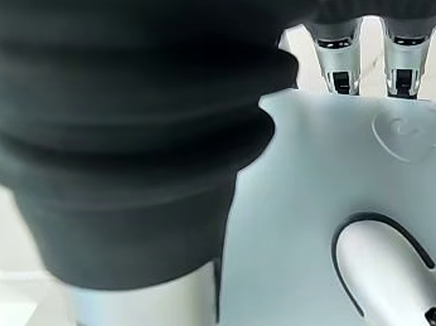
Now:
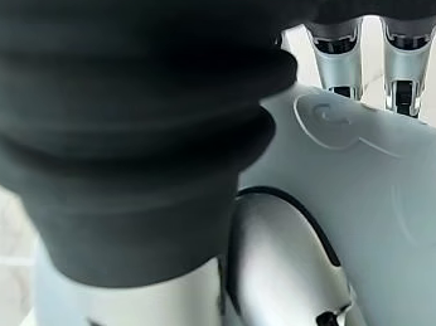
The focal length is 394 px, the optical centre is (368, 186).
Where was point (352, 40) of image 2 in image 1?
on the gripper
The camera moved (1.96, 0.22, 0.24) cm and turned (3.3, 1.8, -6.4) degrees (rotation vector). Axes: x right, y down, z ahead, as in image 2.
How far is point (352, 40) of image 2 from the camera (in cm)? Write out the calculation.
Same point in image 1: it moves with the camera, so can't triangulate
Depth ≈ 14.3 cm
